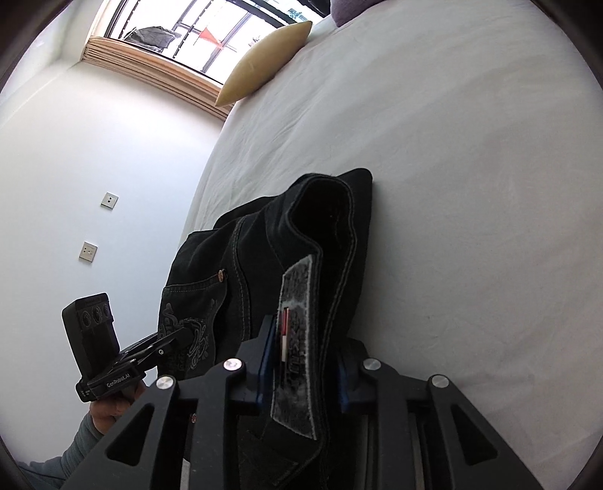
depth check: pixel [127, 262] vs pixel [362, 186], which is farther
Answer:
Pixel [127, 262].
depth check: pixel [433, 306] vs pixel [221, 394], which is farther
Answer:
Pixel [433, 306].
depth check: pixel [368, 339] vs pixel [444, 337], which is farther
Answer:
Pixel [368, 339].
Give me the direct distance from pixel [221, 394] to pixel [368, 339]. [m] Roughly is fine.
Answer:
0.08 m.
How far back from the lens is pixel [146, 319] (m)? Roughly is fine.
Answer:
1.00 m.
